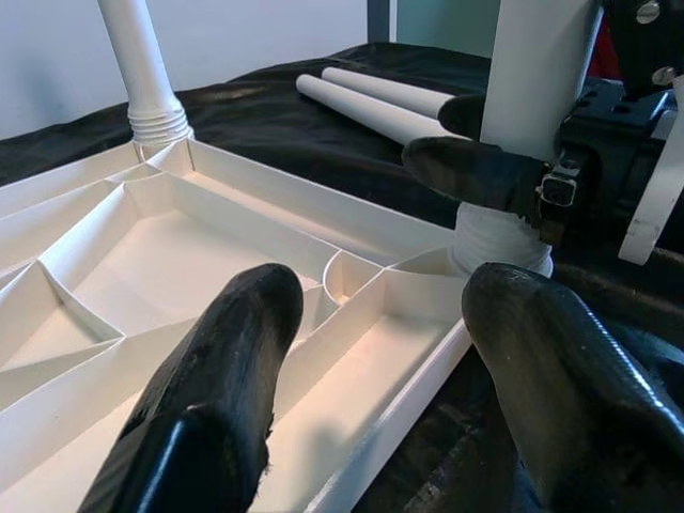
Question: What's the distance from my viewpoint to pixel [506, 206]? Give it in m.
Answer: 0.190

Question: Estimate the distance that separates pixel [160, 386] and pixel [362, 307]. Give it in m.
Answer: 0.176

Question: So how far is pixel [454, 355] from pixel [506, 206]? Give it in m.
Answer: 0.073

